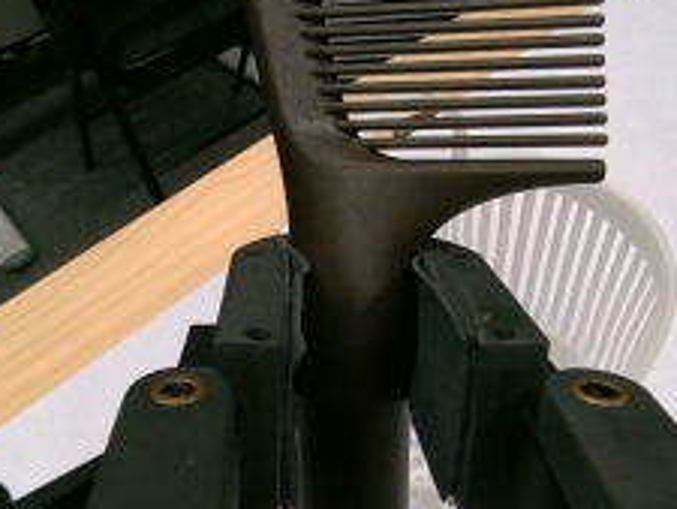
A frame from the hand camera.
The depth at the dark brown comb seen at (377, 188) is 97 millimetres.
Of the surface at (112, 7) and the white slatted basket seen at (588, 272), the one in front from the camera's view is the white slatted basket seen at (588, 272).
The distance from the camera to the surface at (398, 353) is 99 millimetres.
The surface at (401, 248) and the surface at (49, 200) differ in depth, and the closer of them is the surface at (401, 248).
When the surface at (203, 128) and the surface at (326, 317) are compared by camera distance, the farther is the surface at (203, 128).
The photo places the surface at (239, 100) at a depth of 1656 millimetres.
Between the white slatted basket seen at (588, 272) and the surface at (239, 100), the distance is 1496 millimetres.
